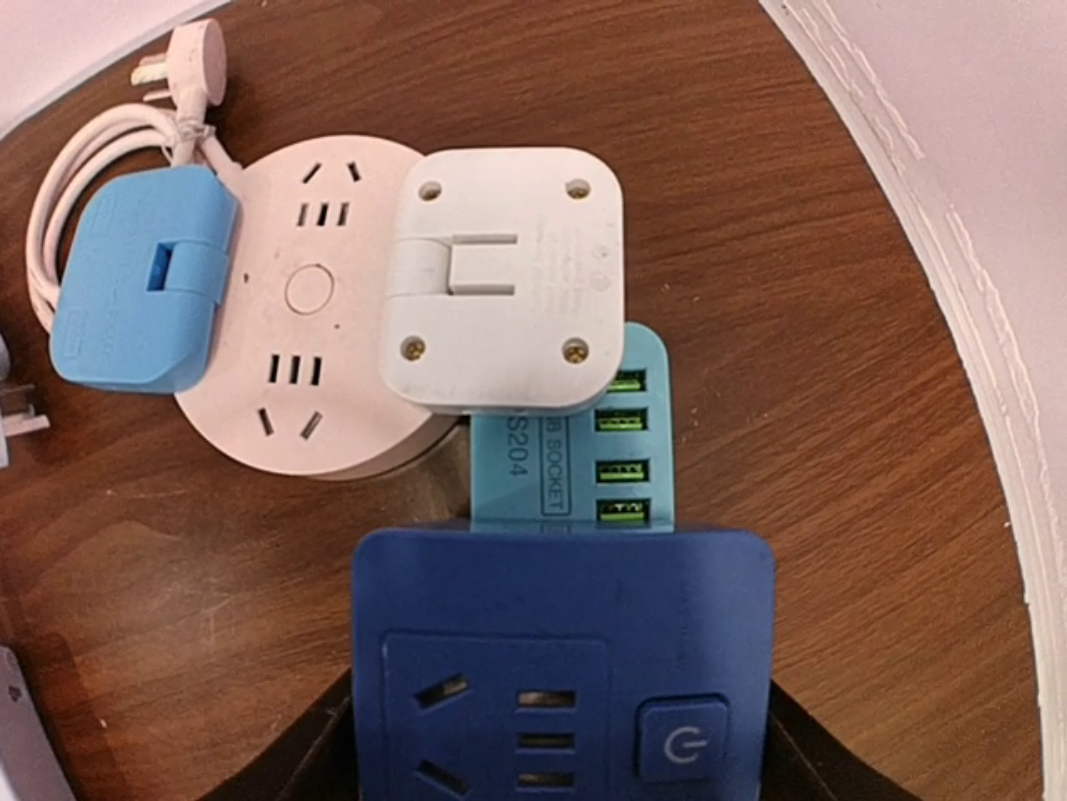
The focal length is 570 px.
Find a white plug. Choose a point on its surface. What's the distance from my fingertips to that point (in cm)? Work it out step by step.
Where the fingertips would meet: pixel (550, 700), depth ≈ 9.2 cm
White plug: pixel (502, 321), depth ≈ 12.3 cm
Forward = object depth - fingertip depth = 12.3 - 9.2 = 3.1 cm
Right of the fingertips ≈ -1.0 cm
Down from the fingertips ≈ -7.1 cm
Straight-line distance = √(forward² + right² + down²) = √(3.1² + (-1.0)² + (-7.1)²) = 7.8 cm
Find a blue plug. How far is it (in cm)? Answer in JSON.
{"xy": [145, 274], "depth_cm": 12.5}
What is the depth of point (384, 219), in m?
0.14
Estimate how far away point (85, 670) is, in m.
0.15
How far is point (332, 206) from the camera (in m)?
0.15
